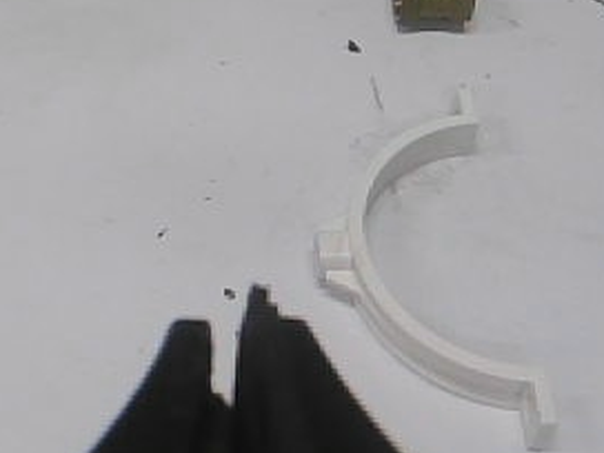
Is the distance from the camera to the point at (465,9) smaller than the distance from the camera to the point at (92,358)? no
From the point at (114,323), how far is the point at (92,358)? 1.6 cm
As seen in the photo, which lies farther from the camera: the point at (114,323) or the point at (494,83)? the point at (494,83)
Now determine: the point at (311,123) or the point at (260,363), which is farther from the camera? the point at (311,123)
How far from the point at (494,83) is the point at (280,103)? 9.6 cm
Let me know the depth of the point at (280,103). 46.8 cm
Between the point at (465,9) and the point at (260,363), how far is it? 40.0 cm
